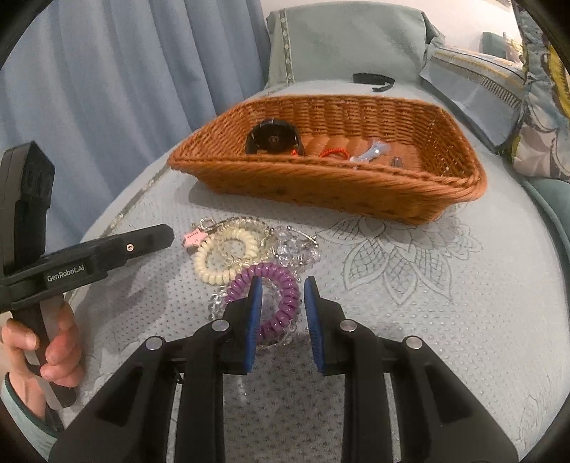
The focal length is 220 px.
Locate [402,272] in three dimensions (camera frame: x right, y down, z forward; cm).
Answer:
(8.2, 2.9, 13.5)

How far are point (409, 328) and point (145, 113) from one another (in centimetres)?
73.5

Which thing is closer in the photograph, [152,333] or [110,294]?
[152,333]

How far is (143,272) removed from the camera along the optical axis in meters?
0.18

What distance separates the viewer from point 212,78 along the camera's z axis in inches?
25.08

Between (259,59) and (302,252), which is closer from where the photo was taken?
(302,252)

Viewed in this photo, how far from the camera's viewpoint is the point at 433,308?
112 mm

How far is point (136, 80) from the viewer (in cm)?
40.8

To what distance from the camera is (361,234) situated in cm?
16.5

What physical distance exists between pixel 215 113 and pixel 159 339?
82.0cm

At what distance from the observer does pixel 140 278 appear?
0.574 feet

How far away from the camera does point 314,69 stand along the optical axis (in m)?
0.82

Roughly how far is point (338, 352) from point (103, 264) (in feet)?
0.45

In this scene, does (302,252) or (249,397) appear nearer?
(249,397)

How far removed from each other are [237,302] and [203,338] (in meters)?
0.03

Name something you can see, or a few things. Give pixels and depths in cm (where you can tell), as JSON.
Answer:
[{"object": "black watch", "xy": [274, 139], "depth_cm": 21.9}, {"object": "red band", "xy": [333, 151]}]

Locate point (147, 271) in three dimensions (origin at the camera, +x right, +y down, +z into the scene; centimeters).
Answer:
(-13.1, 3.8, 18.0)

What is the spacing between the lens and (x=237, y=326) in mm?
80
